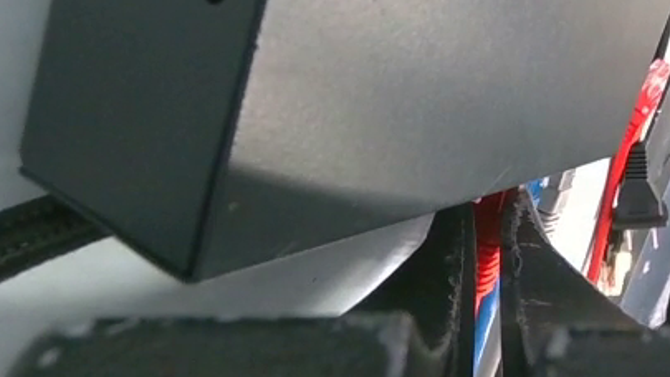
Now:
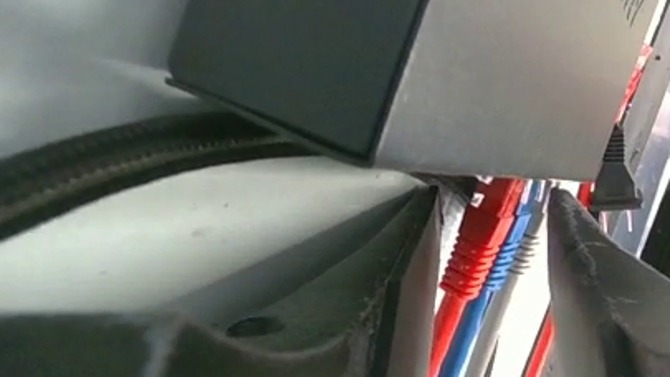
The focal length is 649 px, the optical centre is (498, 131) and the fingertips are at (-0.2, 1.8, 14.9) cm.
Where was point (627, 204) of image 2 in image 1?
[652, 222]
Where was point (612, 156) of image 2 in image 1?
[634, 172]
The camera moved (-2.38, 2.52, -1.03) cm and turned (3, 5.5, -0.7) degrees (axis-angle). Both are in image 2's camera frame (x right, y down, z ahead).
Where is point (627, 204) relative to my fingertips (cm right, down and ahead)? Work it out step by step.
In image 1: (652, 222)
Lens distortion: small
Corrected for the turn = (652, 222) rotated by (-3, -5.5, 0.7) degrees = (587, 257)
Parallax in y = 257 - 204 = 53 px
Pixels from centre = 257 - 131 = 126 px
Depth = (focal length × move down - pixels from centre × move ahead) / parallax = (649 × 2.52 - 126 × (-1.03)) / 53 = (1635.48 - (-129.78)) / 53 = 1765.26 / 53 = 33.3 cm
Right of the camera = (x - centre x) × depth / focal length = (627 - 498) × 33.3 / 649 = 6.6 cm
Down from the camera = (y - centre y) × depth / focal length = (204 - 131) × 33.3 / 649 = 3.7 cm
Offset = (right, down, depth) - fingertips = (6.6, 3.7, 33.3) - (-0.2, 1.8, 14.9) = (6.8, 1.9, 18.4) cm
Between the fingers? no
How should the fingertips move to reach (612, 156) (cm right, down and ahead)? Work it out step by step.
In image 1: (634, 172)
Lens distortion: small
Corrected for the turn = (634, 172) rotated by (-3, -5.5, 0.7) degrees = (570, 207)
Parallax in y = 207 - 156 = 51 px
Pixels from centre = 207 - 131 = 76 px
Depth = (focal length × move down - pixels from centre × move ahead) / parallax = (649 × 2.52 - 76 × (-1.03)) / 51 = (1635.48 - (-78.28)) / 51 = 1713.76 / 51 = 33.6 cm
Right of the camera = (x - centre x) × depth / focal length = (612 - 498) × 33.6 / 649 = 5.9 cm
Down from the camera = (y - centre y) × depth / focal length = (156 - 131) × 33.6 / 649 = 1.3 cm
Offset = (right, down, depth) - fingertips = (5.9, 1.3, 33.6) - (-0.2, 1.8, 14.9) = (6.1, -0.5, 18.7) cm
Between the fingers? no
